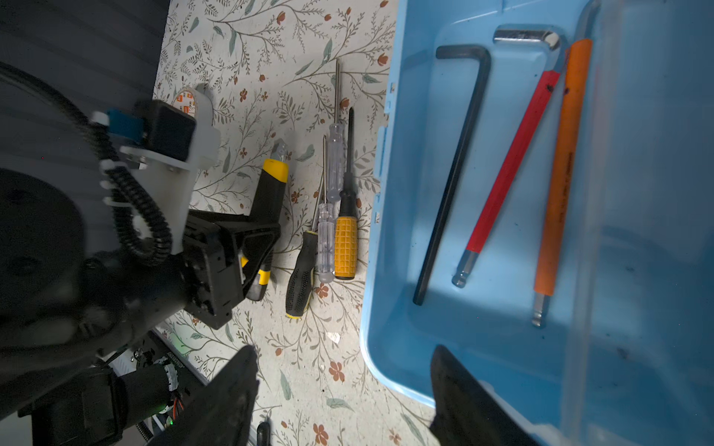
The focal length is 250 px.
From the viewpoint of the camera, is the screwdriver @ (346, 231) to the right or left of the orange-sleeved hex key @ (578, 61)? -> left
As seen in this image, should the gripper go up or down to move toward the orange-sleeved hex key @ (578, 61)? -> up
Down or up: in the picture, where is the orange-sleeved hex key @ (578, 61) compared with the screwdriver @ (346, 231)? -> up
